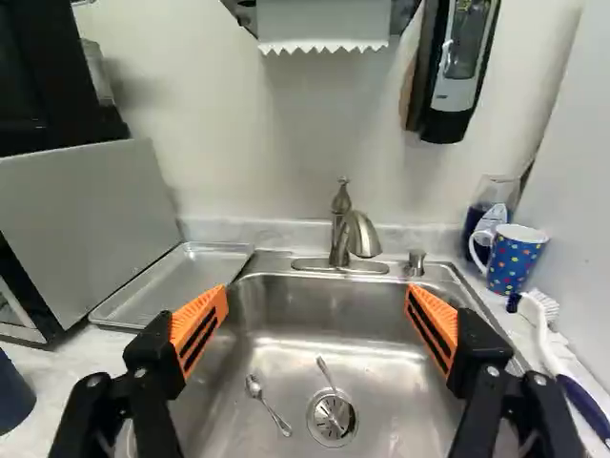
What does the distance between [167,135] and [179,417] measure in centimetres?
64.3

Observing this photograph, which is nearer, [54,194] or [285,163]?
[54,194]

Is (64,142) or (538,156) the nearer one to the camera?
(64,142)

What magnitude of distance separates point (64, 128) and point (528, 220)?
3.114ft

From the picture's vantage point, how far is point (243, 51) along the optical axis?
1.660 feet

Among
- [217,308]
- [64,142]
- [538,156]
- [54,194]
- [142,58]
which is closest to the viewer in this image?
[217,308]

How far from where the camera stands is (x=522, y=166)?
0.542 metres

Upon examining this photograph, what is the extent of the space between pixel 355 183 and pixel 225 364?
54.4 centimetres

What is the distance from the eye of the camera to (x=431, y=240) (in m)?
0.636

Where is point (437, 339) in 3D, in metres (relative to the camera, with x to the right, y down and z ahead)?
(0.074, 0.060, 0.134)

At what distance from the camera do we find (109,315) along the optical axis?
0.450m

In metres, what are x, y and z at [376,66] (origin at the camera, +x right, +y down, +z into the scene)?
(0.141, -0.380, 0.496)

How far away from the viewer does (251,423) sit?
469 mm

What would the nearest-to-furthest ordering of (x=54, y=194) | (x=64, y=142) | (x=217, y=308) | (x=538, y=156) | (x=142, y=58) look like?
(x=217, y=308) → (x=54, y=194) → (x=64, y=142) → (x=538, y=156) → (x=142, y=58)

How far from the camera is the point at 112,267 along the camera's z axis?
47.2 cm

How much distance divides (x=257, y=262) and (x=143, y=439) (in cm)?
55.5

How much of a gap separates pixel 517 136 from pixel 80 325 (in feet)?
3.337

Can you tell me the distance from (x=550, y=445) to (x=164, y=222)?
2.402 ft

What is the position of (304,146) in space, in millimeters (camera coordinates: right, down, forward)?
(-22, -237, 586)

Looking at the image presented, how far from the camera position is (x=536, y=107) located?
485 mm

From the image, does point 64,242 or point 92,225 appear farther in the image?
point 92,225

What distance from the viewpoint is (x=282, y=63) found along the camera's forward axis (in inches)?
20.09

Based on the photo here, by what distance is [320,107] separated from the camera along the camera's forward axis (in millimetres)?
543
